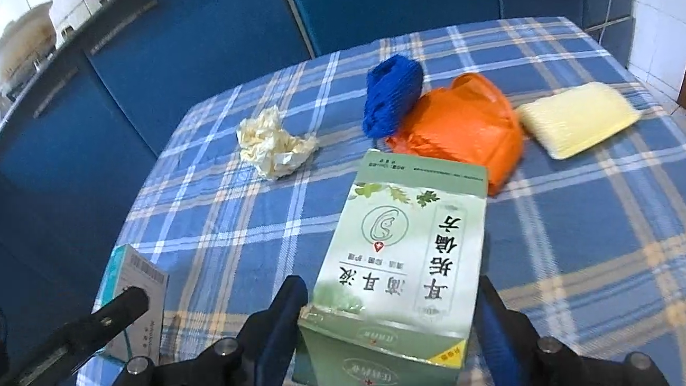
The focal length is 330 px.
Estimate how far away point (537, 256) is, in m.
0.157
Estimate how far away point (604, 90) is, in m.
0.191
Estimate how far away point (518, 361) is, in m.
0.069
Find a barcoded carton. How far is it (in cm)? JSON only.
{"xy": [385, 327], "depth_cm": 9.5}
